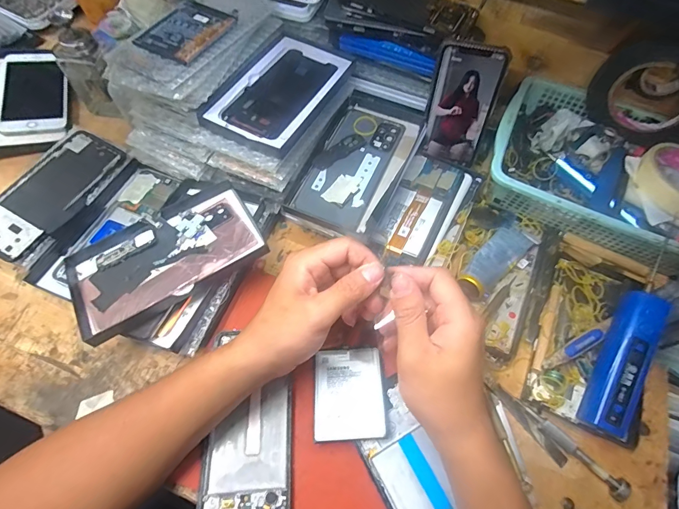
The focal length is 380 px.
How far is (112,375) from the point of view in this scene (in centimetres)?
37.2

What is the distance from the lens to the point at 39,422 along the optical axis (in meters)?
0.351

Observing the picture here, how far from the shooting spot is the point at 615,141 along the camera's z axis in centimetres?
44.3

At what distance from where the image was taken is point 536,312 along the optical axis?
1.300ft

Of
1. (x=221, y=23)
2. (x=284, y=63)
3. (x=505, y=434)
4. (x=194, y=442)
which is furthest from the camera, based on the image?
(x=284, y=63)

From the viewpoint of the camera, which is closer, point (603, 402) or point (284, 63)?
point (603, 402)

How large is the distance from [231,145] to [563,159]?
1.251ft

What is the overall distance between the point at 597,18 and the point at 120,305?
0.568 metres

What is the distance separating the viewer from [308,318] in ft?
0.902

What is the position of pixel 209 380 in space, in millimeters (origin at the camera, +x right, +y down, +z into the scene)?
(-96, 94, 289)

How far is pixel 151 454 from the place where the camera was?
0.944ft

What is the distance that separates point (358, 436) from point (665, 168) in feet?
1.524

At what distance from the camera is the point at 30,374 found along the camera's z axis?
37.0 centimetres

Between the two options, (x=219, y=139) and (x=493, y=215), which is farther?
(x=493, y=215)

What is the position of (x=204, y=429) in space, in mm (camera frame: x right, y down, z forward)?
(-105, 137, 306)

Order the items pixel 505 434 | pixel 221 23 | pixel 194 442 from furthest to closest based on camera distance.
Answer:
pixel 221 23
pixel 505 434
pixel 194 442

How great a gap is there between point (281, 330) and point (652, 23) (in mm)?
474

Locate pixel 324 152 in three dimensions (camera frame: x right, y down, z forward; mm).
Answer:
(-16, -114, 428)

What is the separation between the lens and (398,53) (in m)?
0.442

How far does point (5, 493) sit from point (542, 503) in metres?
0.409

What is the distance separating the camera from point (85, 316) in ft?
1.168

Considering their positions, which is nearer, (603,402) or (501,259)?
(603,402)

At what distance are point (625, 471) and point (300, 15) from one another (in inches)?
22.35
